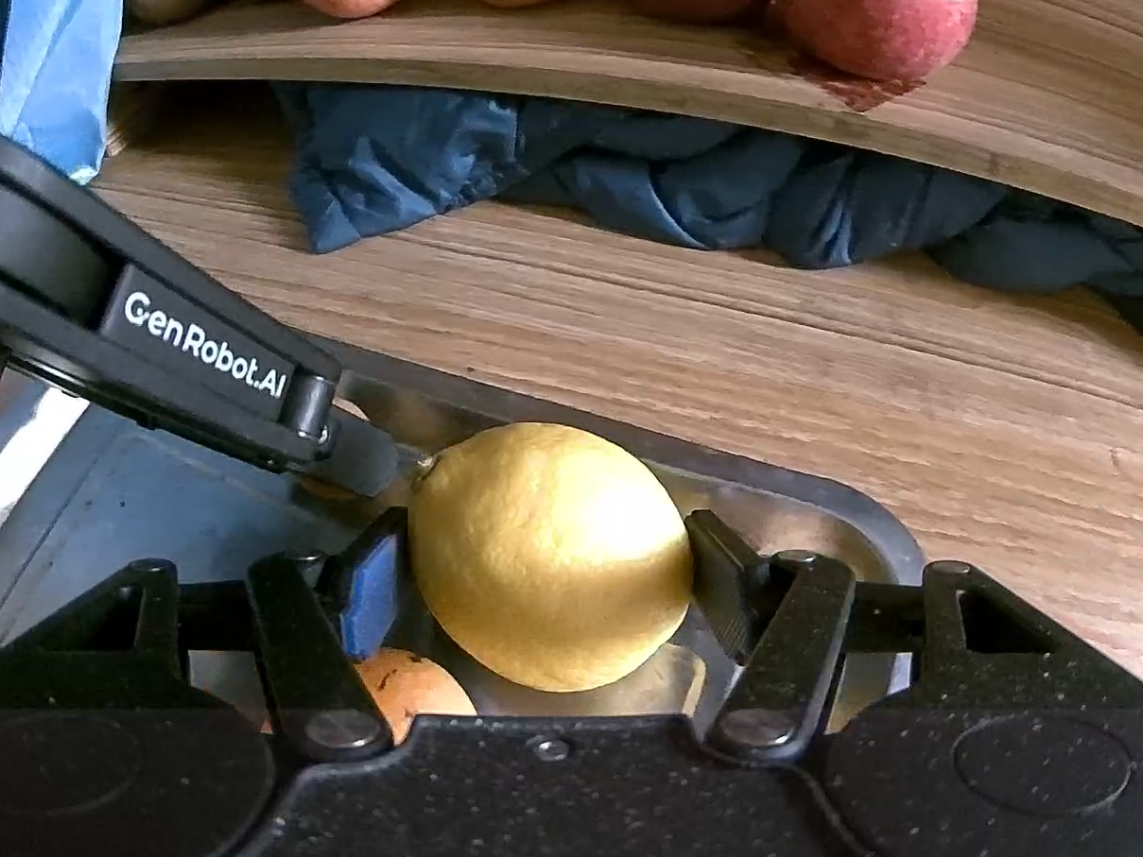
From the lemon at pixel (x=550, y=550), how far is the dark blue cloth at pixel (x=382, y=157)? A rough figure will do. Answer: roughly 20 centimeters
